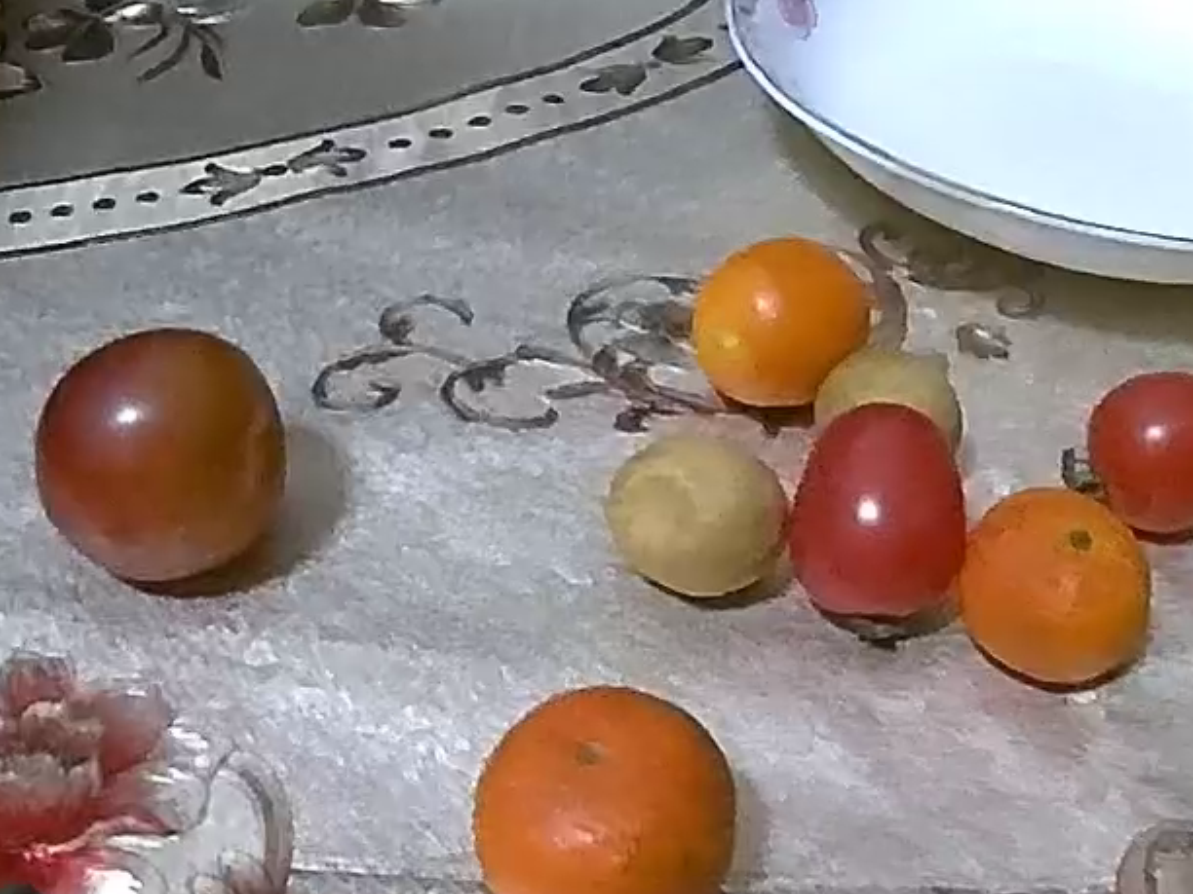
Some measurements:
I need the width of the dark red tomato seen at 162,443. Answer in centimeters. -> 4.0
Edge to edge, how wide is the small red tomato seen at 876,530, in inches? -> 1.1
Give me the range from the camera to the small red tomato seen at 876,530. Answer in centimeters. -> 21.5
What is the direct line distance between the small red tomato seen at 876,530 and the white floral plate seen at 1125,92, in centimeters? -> 19.6
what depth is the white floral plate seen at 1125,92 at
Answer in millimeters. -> 335
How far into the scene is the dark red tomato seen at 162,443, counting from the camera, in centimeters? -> 21.8
